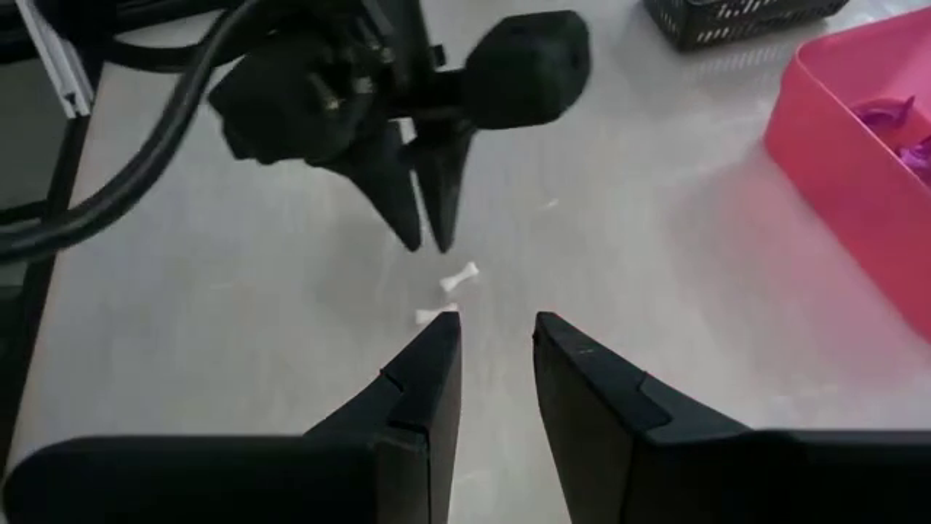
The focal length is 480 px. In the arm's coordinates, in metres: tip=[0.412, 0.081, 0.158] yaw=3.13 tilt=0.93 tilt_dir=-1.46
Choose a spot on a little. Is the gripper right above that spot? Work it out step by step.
Little: at (460, 277)
Spot straight below the gripper: (532, 458)
Offset right in the image ~ -0.036 m
Offset up in the image ~ 0.106 m
Image right, in the arm's axes = (cos(yaw), sin(yaw)) = (cos(3.13), sin(3.13)) = (-1.000, 0.012)
Image up, in the arm's axes = (-sin(yaw), cos(yaw)) = (-0.012, -1.000)
Move = offset right * image right + offset up * image up = -0.036 * (-1.000, 0.012) + 0.106 * (-0.012, -1.000) = (0.035, -0.106) m
Goal = tip + move = (0.412, 0.081) + (0.035, -0.106) = (0.447, -0.025) m
Distance to move = sqrt(0.035**2 + (-0.106)**2) = 0.112 m
Lined up (within 0.02 m)? 0.112 >= 0.02, so no
